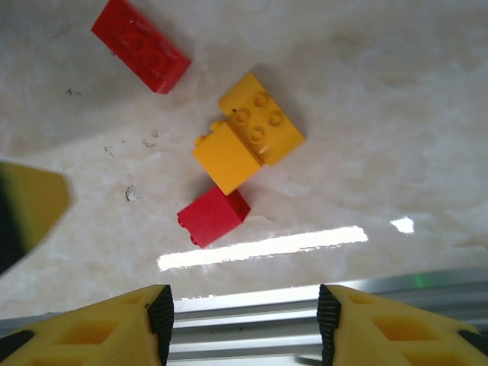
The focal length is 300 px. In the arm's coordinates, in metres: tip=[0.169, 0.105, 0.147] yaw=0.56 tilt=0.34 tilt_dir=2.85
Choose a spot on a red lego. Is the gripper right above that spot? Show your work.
Red lego: at (149, 55)
Spot straight below the gripper: (286, 196)
Gap right in the picture ≈ -0.092 m
Gap up in the picture ≈ 0.101 m
Picture right, in the arm's axes = (cos(yaw), sin(yaw)) = (cos(0.56), sin(0.56)) = (0.847, 0.531)
Picture up, in the arm's axes = (-sin(yaw), cos(yaw)) = (-0.531, 0.847)
Move = gap right * picture right + gap up * picture up = -0.092 * (0.847, 0.531) + 0.101 * (-0.531, 0.847) = (-0.132, 0.037) m
Target = tip + move = (0.169, 0.105) + (-0.132, 0.037) = (0.037, 0.142) m
Distance to move = sqrt((-0.132)^2 + 0.037^2) = 0.137 m
Lined up (within 0.02 m)? 0.137 >= 0.02, so no
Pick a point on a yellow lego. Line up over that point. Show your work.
Yellow lego: at (255, 114)
Spot straight below the gripper: (286, 196)
Gap right in the picture ≈ -0.020 m
Gap up in the picture ≈ 0.061 m
Picture right, in the arm's axes = (cos(yaw), sin(yaw)) = (cos(0.56), sin(0.56)) = (0.847, 0.531)
Picture up, in the arm's axes = (-sin(yaw), cos(yaw)) = (-0.531, 0.847)
Move = gap right * picture right + gap up * picture up = -0.020 * (0.847, 0.531) + 0.061 * (-0.531, 0.847) = (-0.049, 0.041) m
Target = tip + move = (0.169, 0.105) + (-0.049, 0.041) = (0.120, 0.146) m
Distance to move = sqrt((-0.049)^2 + 0.041^2) = 0.064 m
Lined up before moving (within 0.02 m)? 0.064 >= 0.02, so no
